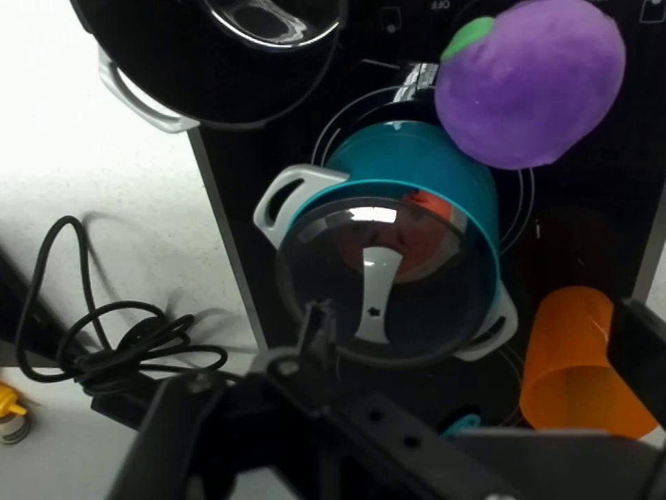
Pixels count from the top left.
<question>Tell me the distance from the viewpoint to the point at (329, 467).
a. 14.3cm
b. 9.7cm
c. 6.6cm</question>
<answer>b</answer>
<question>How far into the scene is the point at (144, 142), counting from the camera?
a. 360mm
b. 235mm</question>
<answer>a</answer>
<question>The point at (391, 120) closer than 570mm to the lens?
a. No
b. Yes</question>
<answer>b</answer>
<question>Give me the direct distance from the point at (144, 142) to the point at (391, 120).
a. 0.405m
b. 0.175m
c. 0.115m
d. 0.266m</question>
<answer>b</answer>
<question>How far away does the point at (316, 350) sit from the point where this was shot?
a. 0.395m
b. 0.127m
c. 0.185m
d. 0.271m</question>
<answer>b</answer>
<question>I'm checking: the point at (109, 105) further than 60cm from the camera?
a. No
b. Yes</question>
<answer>a</answer>
